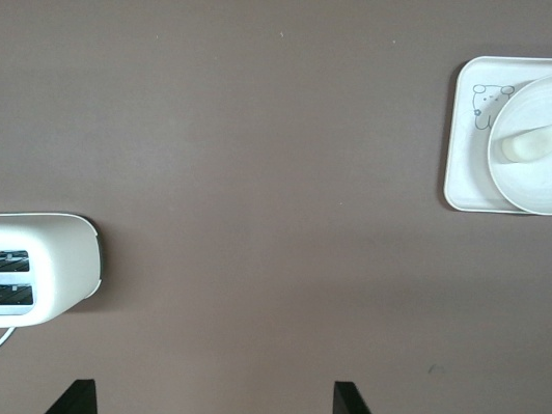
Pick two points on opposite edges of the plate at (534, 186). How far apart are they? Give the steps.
Physical size ≈ 18.3 cm
Edge pixels: (528, 85), (528, 211)
Size in pixels = 211 − 85 = 126 px
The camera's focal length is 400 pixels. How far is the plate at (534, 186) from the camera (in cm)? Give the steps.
Depth = focal length × physical size / size in pixels = 400 × 18.3 / 126 = 58.1 cm
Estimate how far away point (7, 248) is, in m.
0.477
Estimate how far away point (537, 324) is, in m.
0.646
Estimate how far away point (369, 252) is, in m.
0.631
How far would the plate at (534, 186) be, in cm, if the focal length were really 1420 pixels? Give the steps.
Depth = focal length × physical size / size in pixels = 1420 × 18.3 / 126 = 206.2 cm
